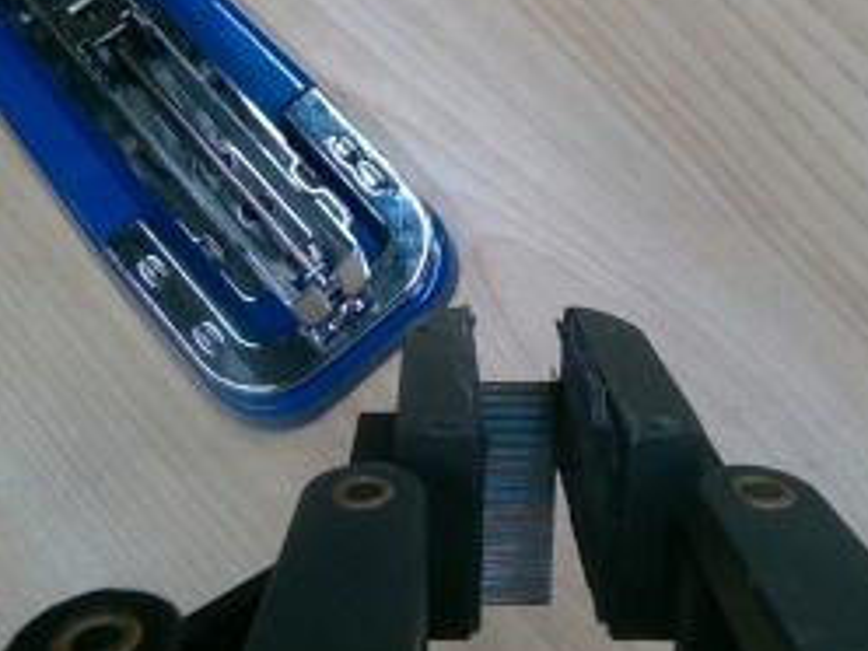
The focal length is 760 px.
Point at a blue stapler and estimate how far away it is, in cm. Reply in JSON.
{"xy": [274, 246], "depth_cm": 13.4}
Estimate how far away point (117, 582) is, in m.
0.147
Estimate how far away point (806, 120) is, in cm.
17.3
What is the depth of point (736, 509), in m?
0.069
